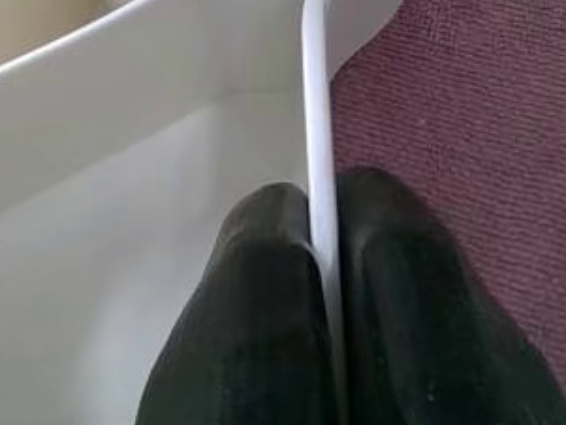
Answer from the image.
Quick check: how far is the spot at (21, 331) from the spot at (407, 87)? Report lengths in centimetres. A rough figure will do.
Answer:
8 cm
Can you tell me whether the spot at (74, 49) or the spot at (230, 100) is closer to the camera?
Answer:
the spot at (74, 49)
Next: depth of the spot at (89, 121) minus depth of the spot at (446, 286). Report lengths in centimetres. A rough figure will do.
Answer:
6 cm
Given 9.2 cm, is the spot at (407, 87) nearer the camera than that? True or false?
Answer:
false
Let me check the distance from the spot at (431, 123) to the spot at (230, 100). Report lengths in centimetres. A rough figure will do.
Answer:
4 cm
